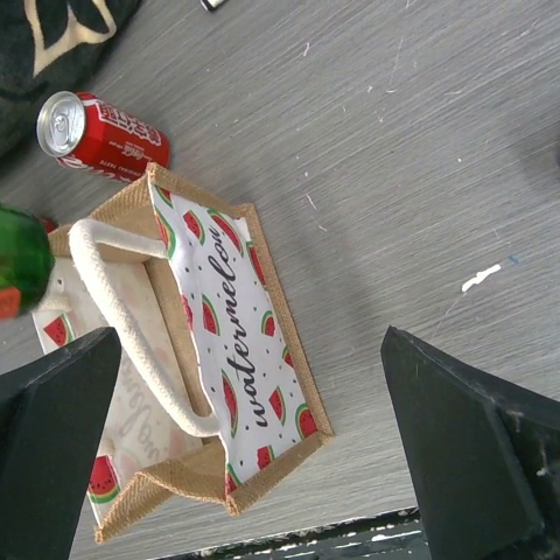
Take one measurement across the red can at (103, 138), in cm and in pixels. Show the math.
Real size ≈ 5.9 cm
Edge pixels: (87, 169), (119, 110)
Size in pixels = √((119 - 87)² + (169 - 110)²) = 67 px
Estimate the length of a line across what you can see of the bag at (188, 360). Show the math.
Real size ≈ 20.7 cm
Edge pixels: (150, 166), (217, 503)
Size in pixels = √((217 - 150)² + (503 - 166)²) = 344 px
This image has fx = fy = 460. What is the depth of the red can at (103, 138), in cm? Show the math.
Depth = focal length · real size / size in pixels = 460 · 5.9 / 67 = 40.5 cm
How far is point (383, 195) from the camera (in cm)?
37.5
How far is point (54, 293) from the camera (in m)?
0.351
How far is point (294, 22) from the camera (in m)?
0.409
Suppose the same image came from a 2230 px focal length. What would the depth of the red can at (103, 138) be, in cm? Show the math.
Depth = focal length · real size / size in pixels = 2230 · 5.9 / 67 = 196.4 cm
